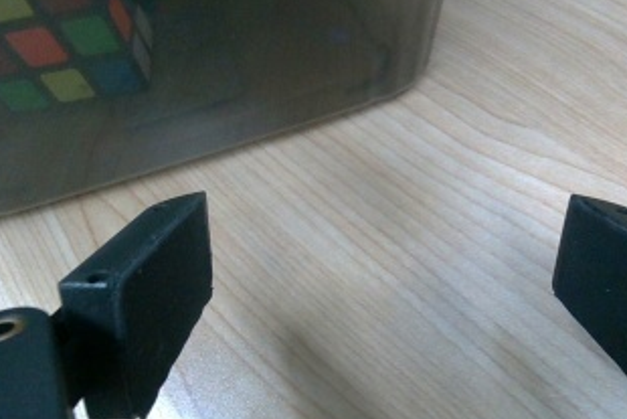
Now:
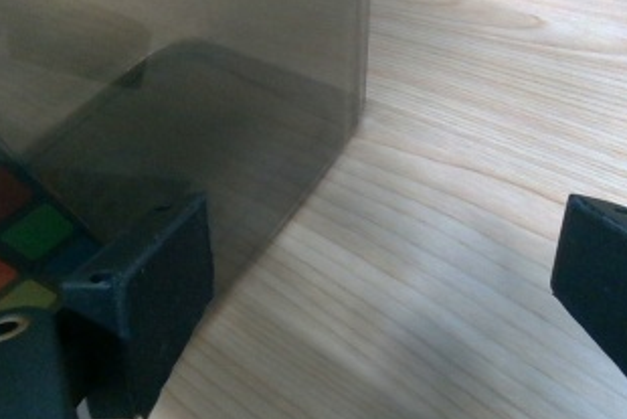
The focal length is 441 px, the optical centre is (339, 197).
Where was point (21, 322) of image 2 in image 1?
on the gripper
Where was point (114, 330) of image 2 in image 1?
on the gripper
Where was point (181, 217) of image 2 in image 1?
on the gripper
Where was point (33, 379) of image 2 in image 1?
on the gripper
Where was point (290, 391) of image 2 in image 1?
out of view
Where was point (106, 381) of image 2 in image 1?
on the gripper
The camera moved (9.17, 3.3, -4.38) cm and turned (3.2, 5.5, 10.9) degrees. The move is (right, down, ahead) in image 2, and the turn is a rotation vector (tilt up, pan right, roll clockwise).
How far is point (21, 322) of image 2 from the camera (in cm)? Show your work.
In image 1: it moves with the camera, so can't triangulate
Depth by eye: about 6.0 cm
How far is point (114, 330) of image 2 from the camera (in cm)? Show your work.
In image 1: it moves with the camera, so can't triangulate
Depth by eye: about 6.2 cm
